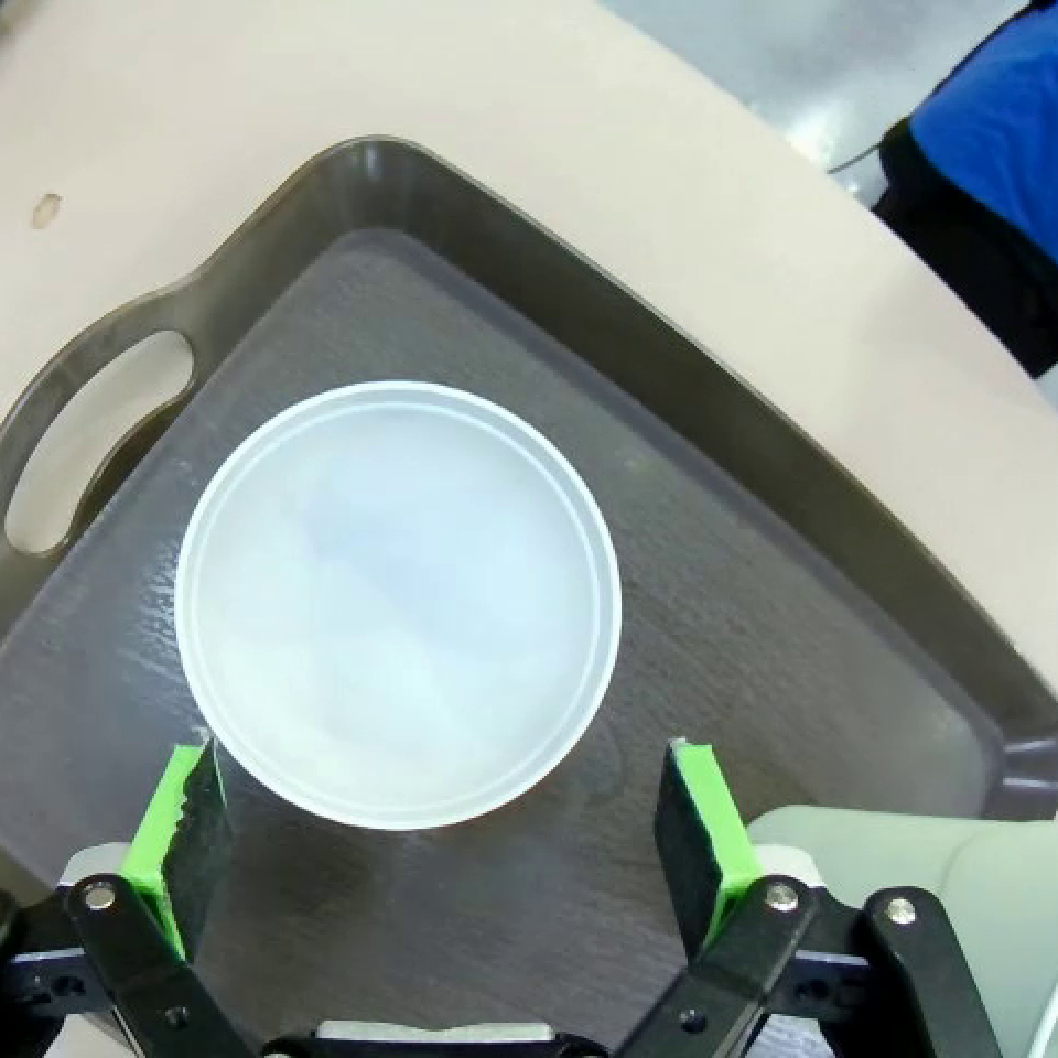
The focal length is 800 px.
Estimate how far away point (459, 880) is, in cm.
24.0
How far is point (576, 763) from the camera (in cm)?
25.1
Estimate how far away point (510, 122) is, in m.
0.29
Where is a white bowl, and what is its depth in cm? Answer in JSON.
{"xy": [402, 602], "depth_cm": 24.2}
